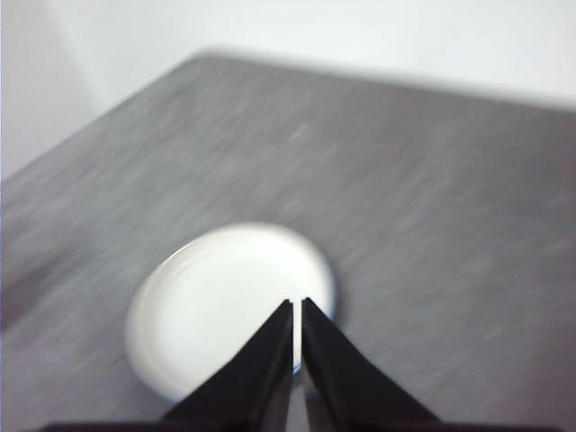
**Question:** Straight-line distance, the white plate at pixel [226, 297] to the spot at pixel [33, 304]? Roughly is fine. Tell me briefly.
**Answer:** My estimate is 25 cm.

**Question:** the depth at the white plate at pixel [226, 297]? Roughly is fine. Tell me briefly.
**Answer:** About 47 cm.

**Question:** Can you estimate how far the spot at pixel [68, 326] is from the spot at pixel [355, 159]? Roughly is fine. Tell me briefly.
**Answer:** I get 44 cm.

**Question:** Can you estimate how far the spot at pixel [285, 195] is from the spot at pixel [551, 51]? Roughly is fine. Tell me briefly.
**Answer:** roughly 44 cm

